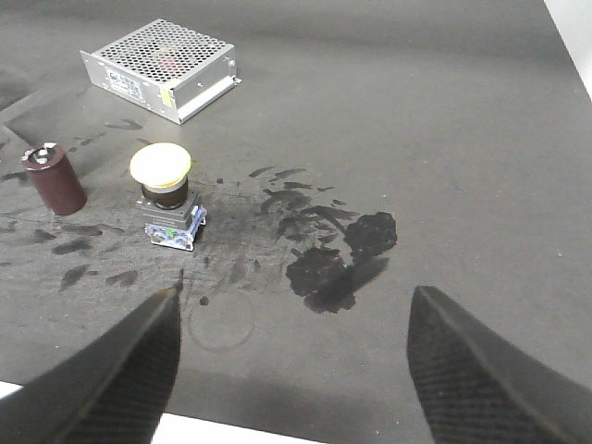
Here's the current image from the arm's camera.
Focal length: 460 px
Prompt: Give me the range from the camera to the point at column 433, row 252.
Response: ~344 mm

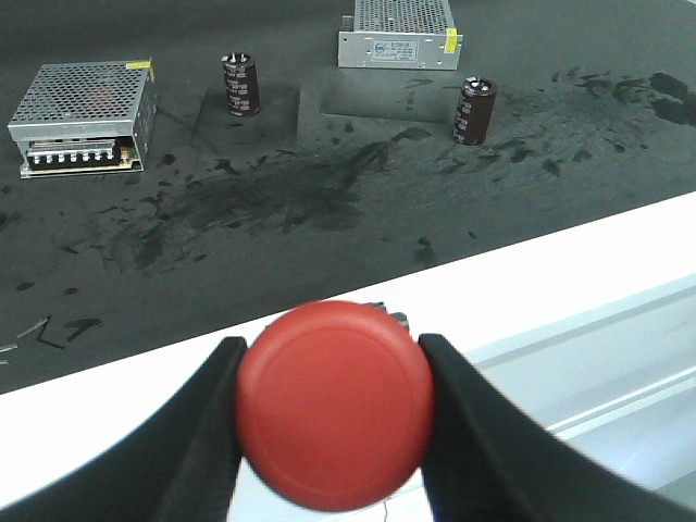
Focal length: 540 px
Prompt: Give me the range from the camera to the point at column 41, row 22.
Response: ~669 mm

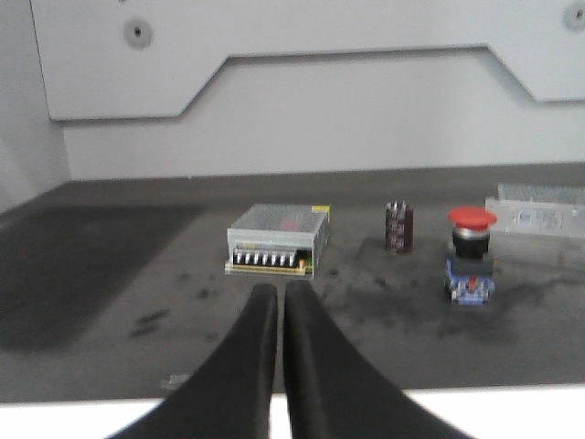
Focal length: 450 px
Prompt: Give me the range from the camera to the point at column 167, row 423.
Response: ~61 mm

